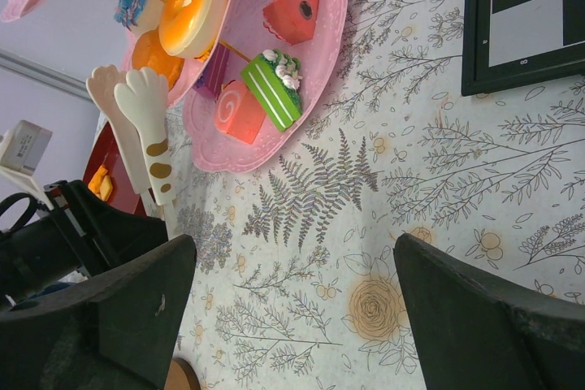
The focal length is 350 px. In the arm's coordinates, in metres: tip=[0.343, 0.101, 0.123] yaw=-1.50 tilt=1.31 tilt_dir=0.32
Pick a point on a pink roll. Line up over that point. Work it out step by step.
Pink roll: at (240, 114)
Going straight down, the gripper lands at: (417, 270)
Offset right in the picture ≈ -0.146 m
Offset up in the picture ≈ 0.164 m
Picture right, in the arm's axes = (cos(yaw), sin(yaw)) = (cos(-1.50), sin(-1.50)) = (0.071, -0.997)
Picture up, in the arm's axes = (-sin(yaw), cos(yaw)) = (0.997, 0.071)
Move = offset right * picture right + offset up * picture up = -0.146 * (0.071, -0.997) + 0.164 * (0.997, 0.071) = (0.153, 0.157) m
Target = tip + move = (0.343, 0.101) + (0.153, 0.157) = (0.496, 0.258) m
Distance to move = sqrt(0.153^2 + 0.157^2) = 0.219 m
Lined up to begin with (within 0.02 m)? 0.219 >= 0.02, so no
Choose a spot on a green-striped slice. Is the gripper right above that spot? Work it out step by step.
Green-striped slice: at (269, 88)
Going straight down, the gripper lands at: (417, 270)
Offset right in the picture ≈ -0.104 m
Offset up in the picture ≈ 0.174 m
Picture right, in the arm's axes = (cos(yaw), sin(yaw)) = (cos(-1.50), sin(-1.50)) = (0.071, -0.997)
Picture up, in the arm's axes = (-sin(yaw), cos(yaw)) = (0.997, 0.071)
Move = offset right * picture right + offset up * picture up = -0.104 * (0.071, -0.997) + 0.174 * (0.997, 0.071) = (0.166, 0.116) m
Target = tip + move = (0.343, 0.101) + (0.166, 0.116) = (0.509, 0.217) m
Distance to move = sqrt(0.166^2 + 0.116^2) = 0.203 m
Lined up (within 0.02 m)? 0.203 >= 0.02, so no
